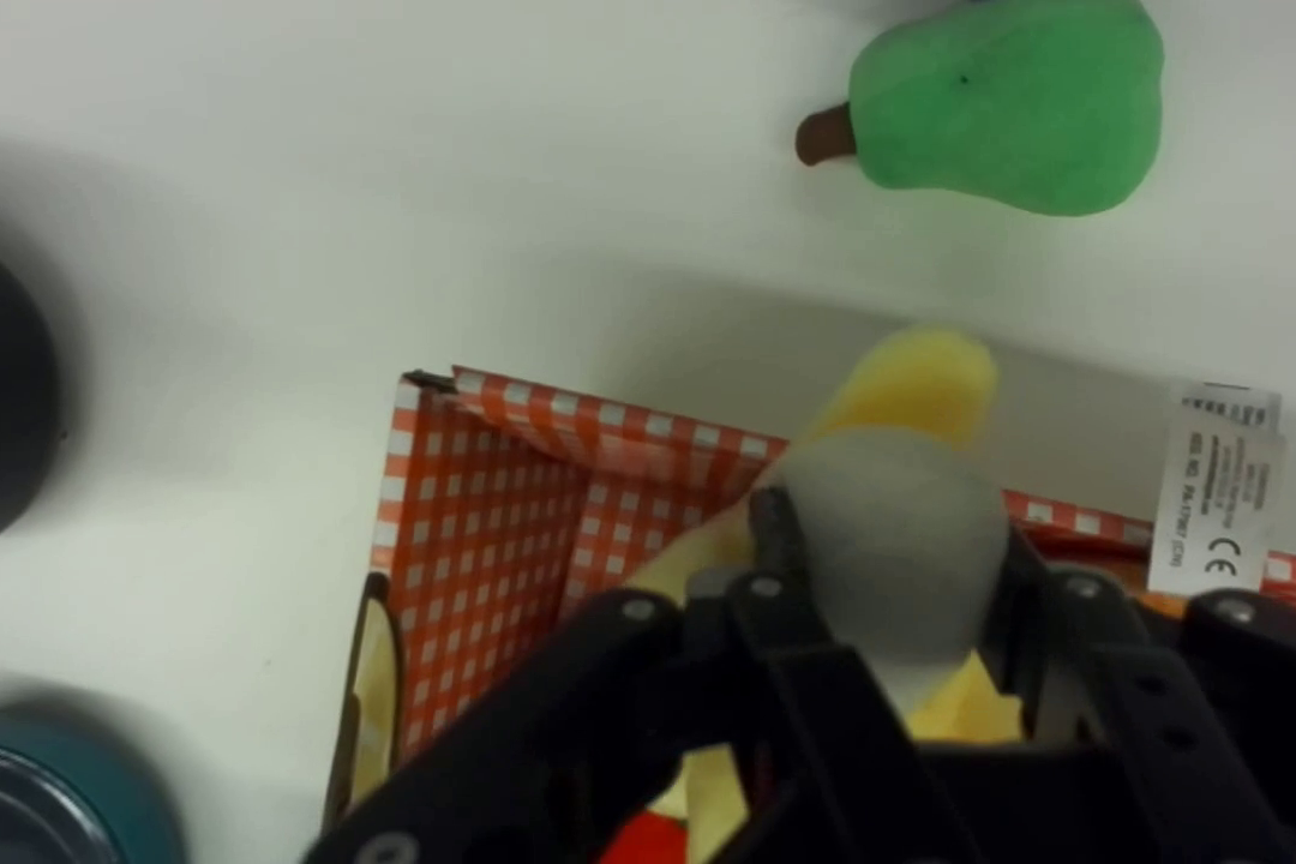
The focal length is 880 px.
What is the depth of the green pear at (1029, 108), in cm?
23.8
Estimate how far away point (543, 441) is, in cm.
22.6
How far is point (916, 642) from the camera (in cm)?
15.2
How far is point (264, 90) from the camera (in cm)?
27.9
